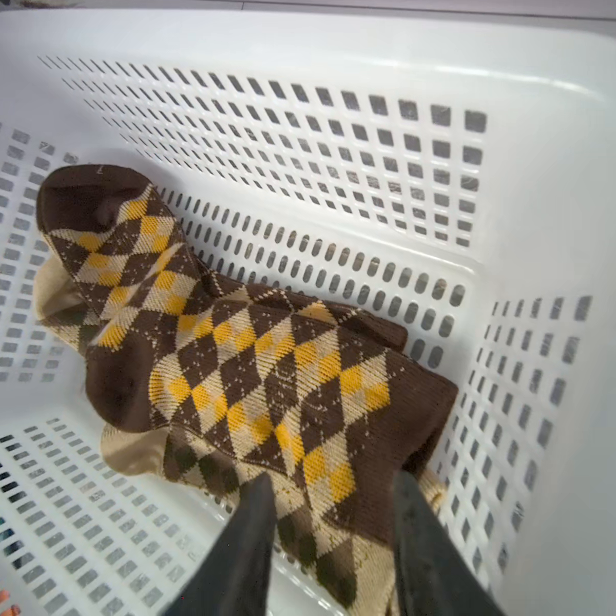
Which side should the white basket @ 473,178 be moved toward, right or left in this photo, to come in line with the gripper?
Left
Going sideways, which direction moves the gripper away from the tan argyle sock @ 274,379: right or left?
Right
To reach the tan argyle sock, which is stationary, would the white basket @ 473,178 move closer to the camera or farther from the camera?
Farther
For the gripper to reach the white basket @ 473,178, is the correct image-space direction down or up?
Up
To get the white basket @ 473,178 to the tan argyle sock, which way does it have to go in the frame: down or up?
Down
